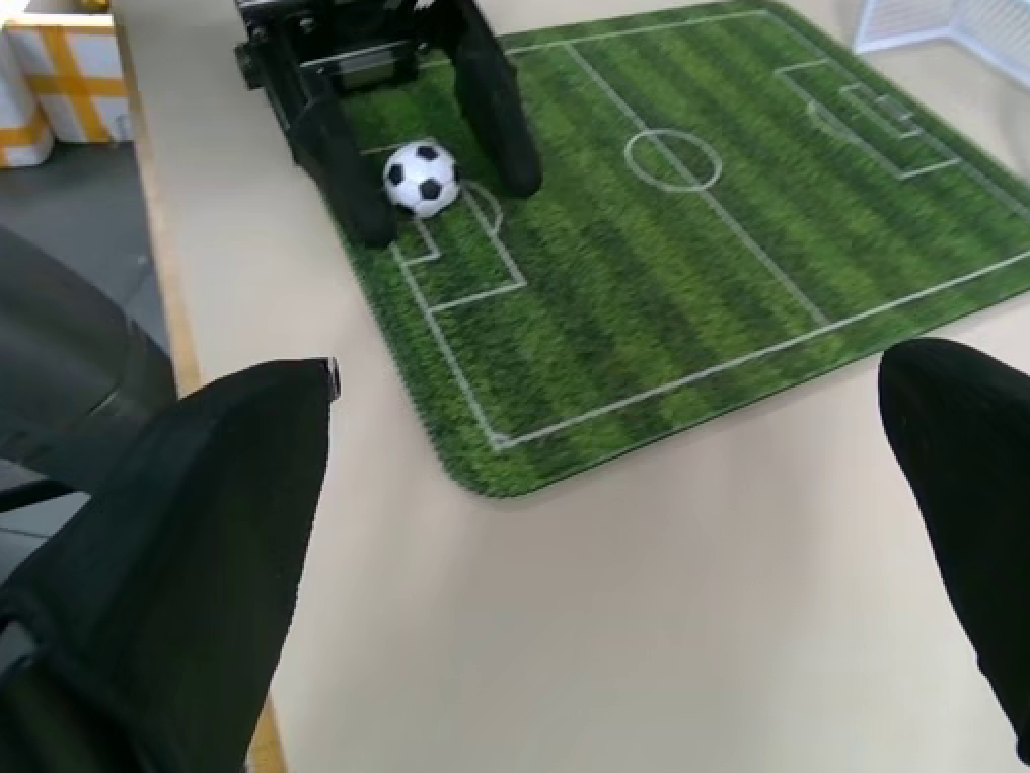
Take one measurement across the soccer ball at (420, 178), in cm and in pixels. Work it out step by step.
True size ≈ 2.2 cm
Edges: (400, 148), (441, 208)
Size in the image = √((441 − 400)² + (208 − 148)²) = 73 px
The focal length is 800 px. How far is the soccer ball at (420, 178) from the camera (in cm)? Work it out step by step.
Distance from the camera = focal length × true size / size in the image = 800 × 2.2 / 73 = 24.1 cm
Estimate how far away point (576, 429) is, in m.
0.20
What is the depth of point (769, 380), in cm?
21.9
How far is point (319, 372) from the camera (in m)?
0.10
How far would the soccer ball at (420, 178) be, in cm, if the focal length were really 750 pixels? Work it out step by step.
Distance from the camera = focal length × true size / size in the image = 750 × 2.2 / 73 = 22.6 cm
